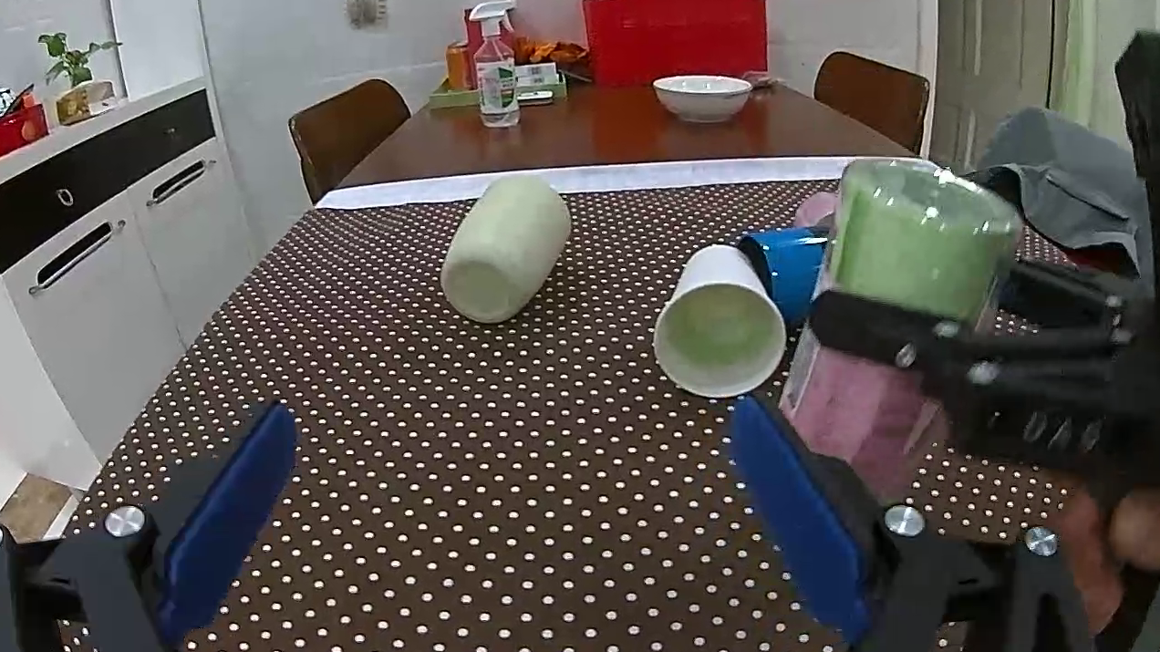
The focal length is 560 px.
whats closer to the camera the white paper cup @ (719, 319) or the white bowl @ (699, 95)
That's the white paper cup.

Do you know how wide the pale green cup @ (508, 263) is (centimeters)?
Maybe 7.3 centimeters.

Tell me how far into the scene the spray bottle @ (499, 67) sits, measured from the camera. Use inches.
Depth: 36.1 inches.

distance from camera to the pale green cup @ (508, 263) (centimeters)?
Around 37.1 centimeters.

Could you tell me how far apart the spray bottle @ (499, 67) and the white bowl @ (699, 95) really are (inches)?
roughly 13.2 inches

